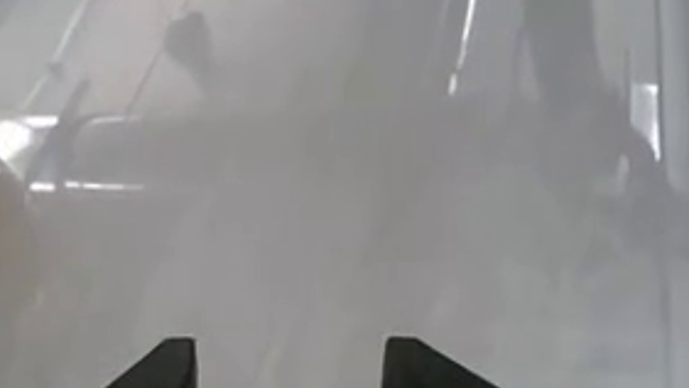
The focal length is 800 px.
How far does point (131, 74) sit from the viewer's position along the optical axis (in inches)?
13.40

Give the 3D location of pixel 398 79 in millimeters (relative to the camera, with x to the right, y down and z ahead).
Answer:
(18, -41, 295)

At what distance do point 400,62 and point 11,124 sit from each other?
0.561ft

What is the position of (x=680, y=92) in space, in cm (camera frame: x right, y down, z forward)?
(10.0, -3.0, 26.0)

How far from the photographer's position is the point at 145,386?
0.084m

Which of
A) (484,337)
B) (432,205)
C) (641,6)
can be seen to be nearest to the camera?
(484,337)

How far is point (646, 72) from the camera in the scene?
0.269 metres

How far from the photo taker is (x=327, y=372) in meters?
0.217

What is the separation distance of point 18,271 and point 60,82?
0.367 ft

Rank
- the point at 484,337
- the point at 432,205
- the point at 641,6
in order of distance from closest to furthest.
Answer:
the point at 484,337 → the point at 432,205 → the point at 641,6

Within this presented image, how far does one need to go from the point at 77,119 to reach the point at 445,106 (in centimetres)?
15.4

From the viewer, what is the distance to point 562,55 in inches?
11.16

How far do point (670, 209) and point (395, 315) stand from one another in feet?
0.260

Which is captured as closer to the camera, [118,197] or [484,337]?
[484,337]

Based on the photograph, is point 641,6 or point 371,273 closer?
point 371,273

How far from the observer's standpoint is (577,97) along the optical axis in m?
0.268

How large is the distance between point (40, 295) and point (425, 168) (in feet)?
0.447

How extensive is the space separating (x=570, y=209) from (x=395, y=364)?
14.8cm

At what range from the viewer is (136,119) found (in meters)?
0.317

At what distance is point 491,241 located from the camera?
9.27 inches

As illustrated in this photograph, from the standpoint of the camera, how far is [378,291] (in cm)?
23.2

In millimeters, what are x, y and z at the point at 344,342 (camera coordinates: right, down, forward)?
(-1, 42, 223)

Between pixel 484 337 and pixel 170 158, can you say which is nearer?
pixel 484 337
